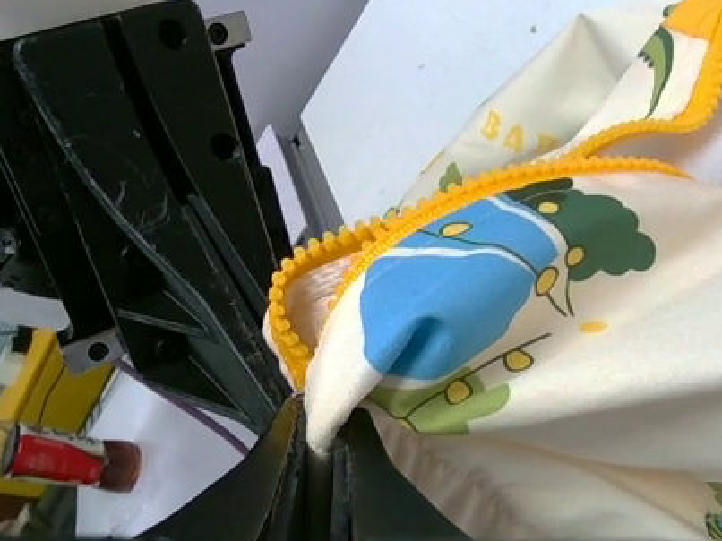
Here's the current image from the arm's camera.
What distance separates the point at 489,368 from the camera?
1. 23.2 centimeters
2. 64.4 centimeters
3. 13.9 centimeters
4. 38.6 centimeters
3
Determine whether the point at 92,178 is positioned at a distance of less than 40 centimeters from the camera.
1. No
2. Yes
2
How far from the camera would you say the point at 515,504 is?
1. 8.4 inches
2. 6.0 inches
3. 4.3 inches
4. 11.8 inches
2
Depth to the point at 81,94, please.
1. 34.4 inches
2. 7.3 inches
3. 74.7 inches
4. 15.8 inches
2
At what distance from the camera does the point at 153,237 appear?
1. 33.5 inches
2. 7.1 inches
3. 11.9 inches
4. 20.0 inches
2
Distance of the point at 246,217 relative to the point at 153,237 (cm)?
2.5 centimeters
